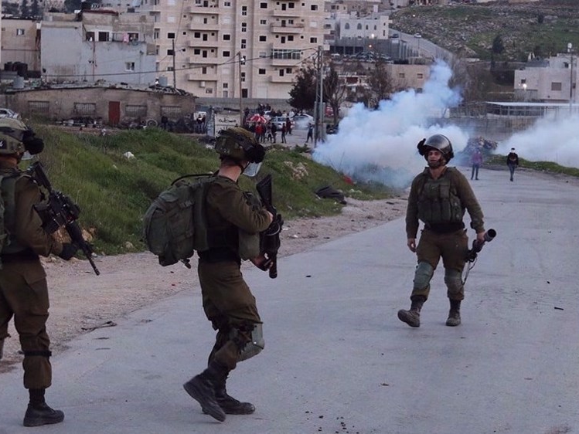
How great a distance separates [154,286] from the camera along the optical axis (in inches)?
563

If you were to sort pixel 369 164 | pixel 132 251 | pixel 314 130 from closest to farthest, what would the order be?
pixel 132 251 → pixel 369 164 → pixel 314 130

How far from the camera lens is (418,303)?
1127cm

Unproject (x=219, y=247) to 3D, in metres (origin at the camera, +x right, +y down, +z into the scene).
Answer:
(-0.47, 0.20, 7.40)

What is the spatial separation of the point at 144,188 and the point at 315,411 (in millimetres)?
14351

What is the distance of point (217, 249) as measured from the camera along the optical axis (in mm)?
7409

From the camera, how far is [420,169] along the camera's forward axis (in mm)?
42655

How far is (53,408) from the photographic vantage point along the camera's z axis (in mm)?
7542

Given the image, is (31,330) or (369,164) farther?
(369,164)

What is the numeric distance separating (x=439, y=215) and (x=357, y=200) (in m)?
21.2

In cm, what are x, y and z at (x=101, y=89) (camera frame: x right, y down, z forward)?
(-1045, -708, 6224)

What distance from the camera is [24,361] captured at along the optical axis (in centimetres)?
714

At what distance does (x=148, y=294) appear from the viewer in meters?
13.6

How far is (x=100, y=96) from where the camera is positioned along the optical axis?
62.4 m

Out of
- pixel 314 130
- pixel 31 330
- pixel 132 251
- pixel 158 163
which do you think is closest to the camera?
pixel 31 330

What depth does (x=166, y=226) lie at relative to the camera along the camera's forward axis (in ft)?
23.9

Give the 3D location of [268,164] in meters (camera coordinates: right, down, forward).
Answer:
(-0.58, -1.48, 31.15)

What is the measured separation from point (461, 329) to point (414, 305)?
53 cm

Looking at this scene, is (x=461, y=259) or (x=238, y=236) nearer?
(x=238, y=236)

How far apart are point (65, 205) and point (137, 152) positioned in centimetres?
2170

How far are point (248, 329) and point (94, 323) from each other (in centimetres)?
415

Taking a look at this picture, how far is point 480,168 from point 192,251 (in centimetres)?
5468

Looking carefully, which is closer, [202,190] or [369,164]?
[202,190]
